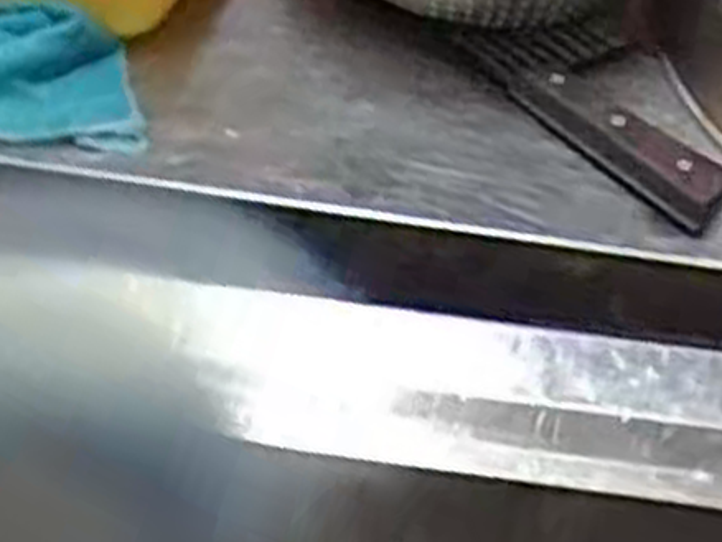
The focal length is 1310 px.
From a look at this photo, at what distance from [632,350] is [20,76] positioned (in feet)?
1.026

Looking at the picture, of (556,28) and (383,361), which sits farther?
(556,28)

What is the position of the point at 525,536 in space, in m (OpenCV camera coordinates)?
(0.067, 0.109, 0.546)

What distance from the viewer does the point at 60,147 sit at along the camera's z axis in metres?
0.616

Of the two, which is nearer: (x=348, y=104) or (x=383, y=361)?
(x=383, y=361)

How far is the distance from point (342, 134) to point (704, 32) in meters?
0.180

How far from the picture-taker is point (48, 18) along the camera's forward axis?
2.078 ft

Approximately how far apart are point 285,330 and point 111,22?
190 millimetres

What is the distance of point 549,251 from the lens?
59.8 centimetres

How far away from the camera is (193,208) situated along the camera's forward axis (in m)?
0.608

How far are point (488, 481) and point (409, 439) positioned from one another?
0.119ft

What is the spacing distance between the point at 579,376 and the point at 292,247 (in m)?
0.149

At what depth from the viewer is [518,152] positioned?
62.9 centimetres

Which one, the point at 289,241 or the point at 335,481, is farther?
the point at 289,241

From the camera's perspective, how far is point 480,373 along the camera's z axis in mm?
550

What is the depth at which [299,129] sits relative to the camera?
0.635 metres

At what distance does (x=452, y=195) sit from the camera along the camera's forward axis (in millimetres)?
605

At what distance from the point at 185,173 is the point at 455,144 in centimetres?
13.1

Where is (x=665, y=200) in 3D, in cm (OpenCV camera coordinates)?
(13.9, -3.2, 59.7)

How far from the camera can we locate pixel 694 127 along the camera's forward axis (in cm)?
62.3

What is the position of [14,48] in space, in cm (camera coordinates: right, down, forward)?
(-16.8, -10.7, 62.8)
